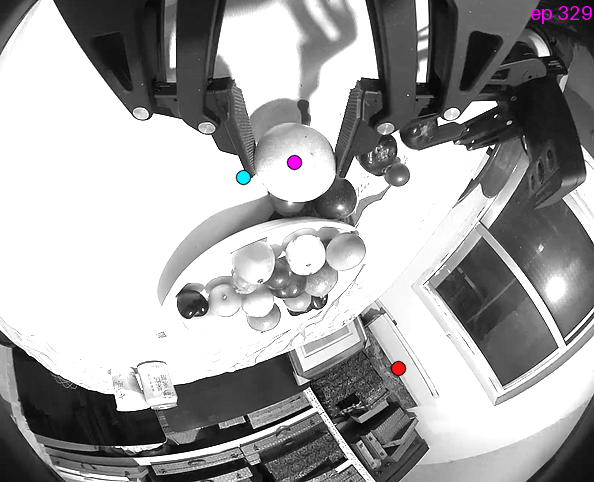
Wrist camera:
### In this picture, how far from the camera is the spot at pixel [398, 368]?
1347 millimeters

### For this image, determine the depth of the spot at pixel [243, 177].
162 millimeters

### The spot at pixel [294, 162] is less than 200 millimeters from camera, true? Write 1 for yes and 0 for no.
1

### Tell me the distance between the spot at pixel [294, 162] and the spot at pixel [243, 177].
70 millimeters

